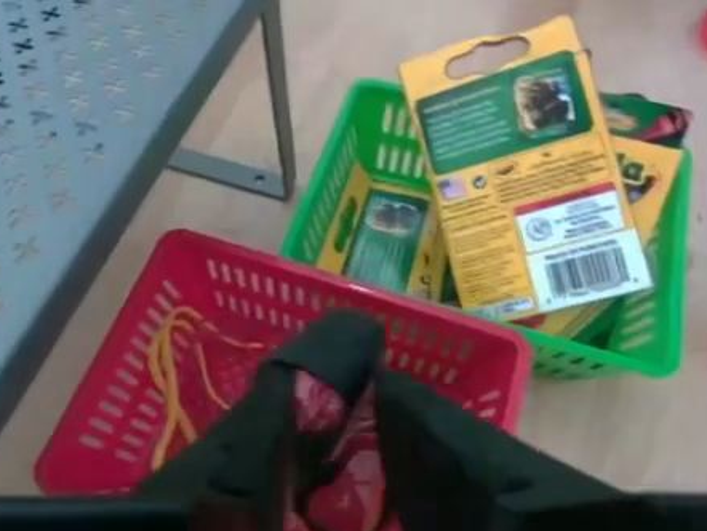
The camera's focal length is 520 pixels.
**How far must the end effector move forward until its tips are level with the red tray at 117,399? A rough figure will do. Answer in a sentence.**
The red tray at 117,399 is 8 centimetres ahead.

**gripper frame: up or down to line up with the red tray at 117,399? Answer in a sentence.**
It's down in the gripper's frame.

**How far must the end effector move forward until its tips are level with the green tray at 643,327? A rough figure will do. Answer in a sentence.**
The green tray at 643,327 is 8 centimetres ahead.

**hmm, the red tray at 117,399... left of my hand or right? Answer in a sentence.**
I'd say left.

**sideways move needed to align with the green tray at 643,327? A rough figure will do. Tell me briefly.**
About 13 centimetres right.

